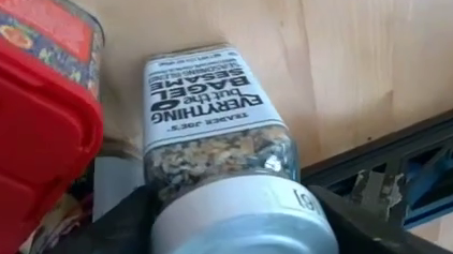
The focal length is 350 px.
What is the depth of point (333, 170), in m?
0.21
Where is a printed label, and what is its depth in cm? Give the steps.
Position in the image: (207, 101)
Endpoints: (144, 105), (258, 82)
Apparent size = √((258 - 144)² + (105 - 82)²) = 116 px
Real size ≈ 3.9 cm
Depth = focal length · real size / apparent size = 350 · 3.9 / 116 = 11.8 cm
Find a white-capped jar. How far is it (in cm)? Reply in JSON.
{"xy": [245, 244], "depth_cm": 7.6}
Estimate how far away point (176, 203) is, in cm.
8.1
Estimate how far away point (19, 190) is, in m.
0.09
